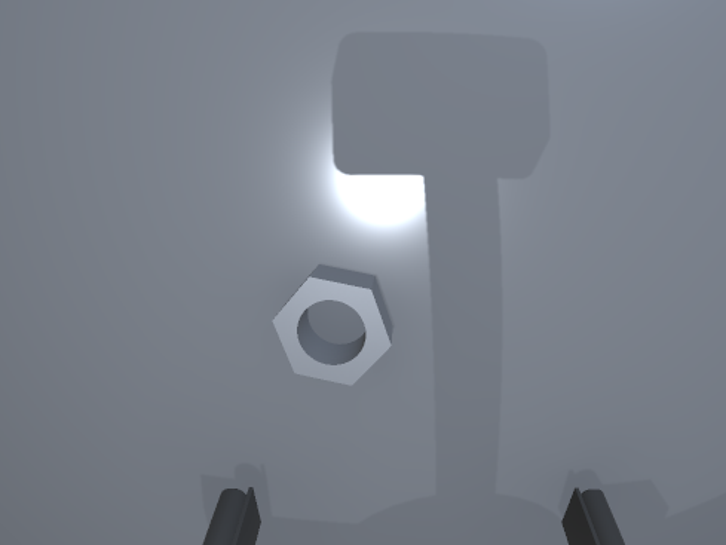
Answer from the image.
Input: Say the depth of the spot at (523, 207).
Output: 4.6 inches
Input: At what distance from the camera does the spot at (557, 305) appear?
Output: 4.8 inches
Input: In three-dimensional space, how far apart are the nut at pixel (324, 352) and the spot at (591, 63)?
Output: 4.1 inches
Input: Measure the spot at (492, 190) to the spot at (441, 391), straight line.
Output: 2.2 inches
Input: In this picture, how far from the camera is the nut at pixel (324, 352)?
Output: 4.8 inches
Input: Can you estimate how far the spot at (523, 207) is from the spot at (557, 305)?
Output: 1.1 inches
